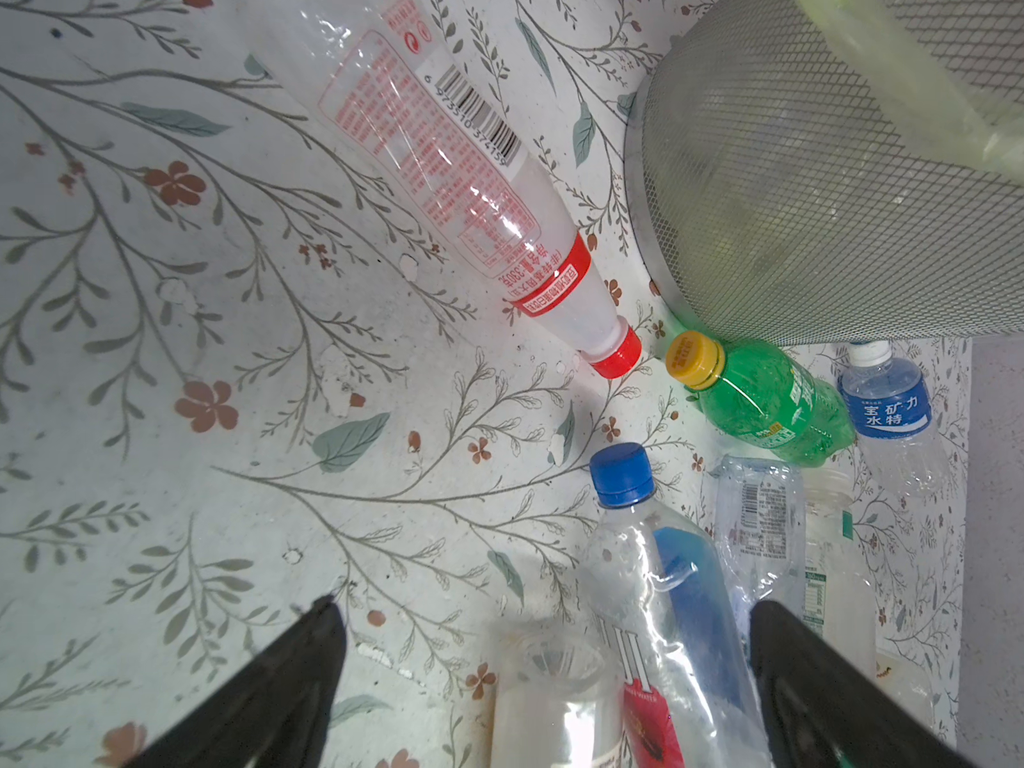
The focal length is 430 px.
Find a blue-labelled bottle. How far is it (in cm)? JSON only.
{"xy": [649, 574], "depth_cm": 19.8}
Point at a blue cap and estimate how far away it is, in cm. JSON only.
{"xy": [619, 468], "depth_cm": 20.8}
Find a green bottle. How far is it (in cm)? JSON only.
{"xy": [765, 401], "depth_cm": 26.1}
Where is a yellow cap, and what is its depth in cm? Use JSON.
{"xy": [697, 353], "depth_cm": 24.8}
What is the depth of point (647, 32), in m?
0.290
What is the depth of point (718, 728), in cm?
19.8
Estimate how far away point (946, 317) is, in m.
0.196
